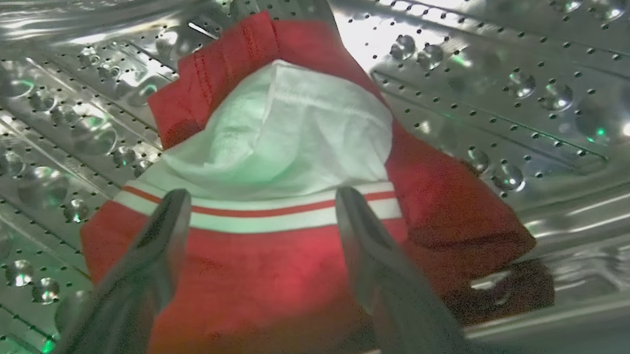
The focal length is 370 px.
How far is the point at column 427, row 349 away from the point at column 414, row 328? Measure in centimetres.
about 0.5 centimetres
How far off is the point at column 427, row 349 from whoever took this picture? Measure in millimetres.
about 62 millimetres
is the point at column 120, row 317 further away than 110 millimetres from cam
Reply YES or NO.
NO
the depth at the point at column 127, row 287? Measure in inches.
about 2.9 inches
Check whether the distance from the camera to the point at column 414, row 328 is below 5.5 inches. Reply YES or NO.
YES
